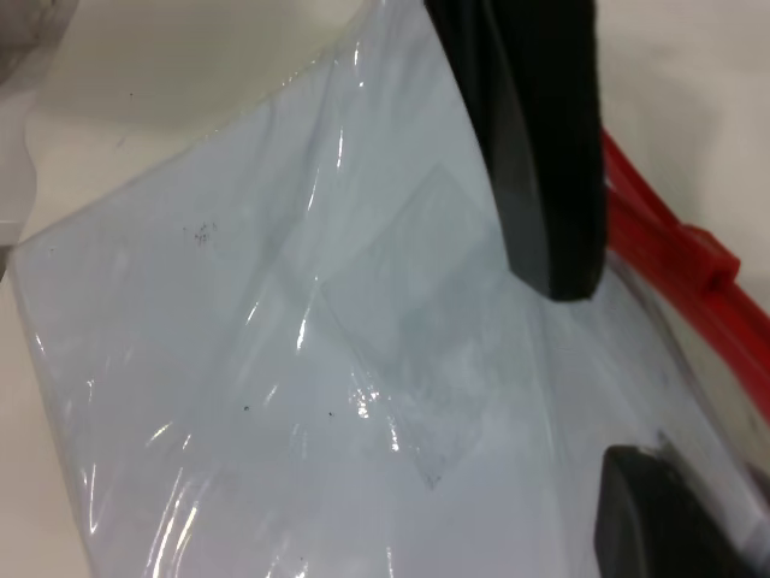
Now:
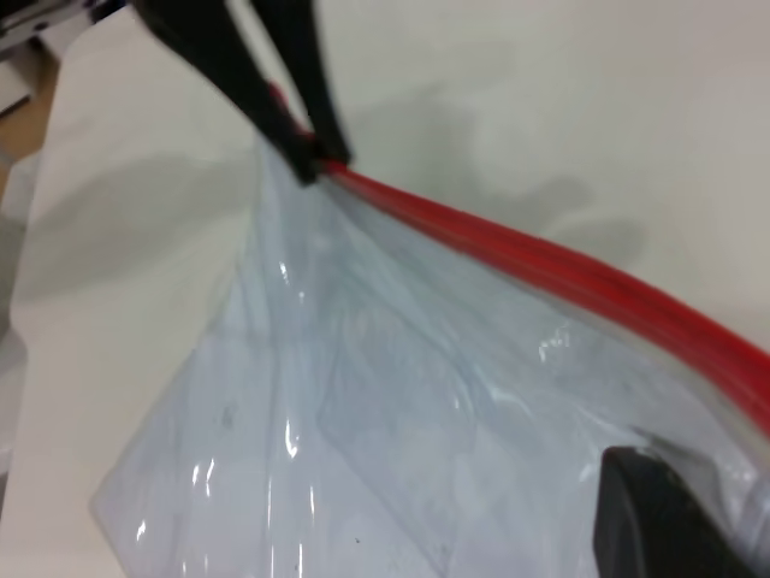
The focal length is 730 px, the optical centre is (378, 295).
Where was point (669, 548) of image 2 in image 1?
on the gripper
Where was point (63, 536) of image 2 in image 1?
[26, 489]
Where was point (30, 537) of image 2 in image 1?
out of view
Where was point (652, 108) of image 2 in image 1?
out of view
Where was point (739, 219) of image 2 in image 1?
out of view
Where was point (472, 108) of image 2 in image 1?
[740, 131]
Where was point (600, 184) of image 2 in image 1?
out of view
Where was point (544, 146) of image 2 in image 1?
out of view
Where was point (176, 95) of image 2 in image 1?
out of view
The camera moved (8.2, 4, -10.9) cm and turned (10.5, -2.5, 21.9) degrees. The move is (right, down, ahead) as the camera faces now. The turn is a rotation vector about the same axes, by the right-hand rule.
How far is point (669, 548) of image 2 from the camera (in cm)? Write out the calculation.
In image 1: it moves with the camera, so can't triangulate
Depth ≈ 9.5 cm
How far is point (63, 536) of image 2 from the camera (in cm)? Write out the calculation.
In image 1: (26, 489)
Lens distortion: small
Corrected for the turn = (26, 489) rotated by (-10.5, 2.5, -21.9) degrees = (165, 757)
Shift in y = 757 - 536 = 221 px
Pixels from centre = 757 - 295 = 462 px
Depth = (focal length × move down - pixels from centre × move ahead) / shift = (730 × 4 - 462 × (-10.9)) / 221 = (2920 - (-5035.8)) / 221 = 7955.8 / 221 = 36.0 cm
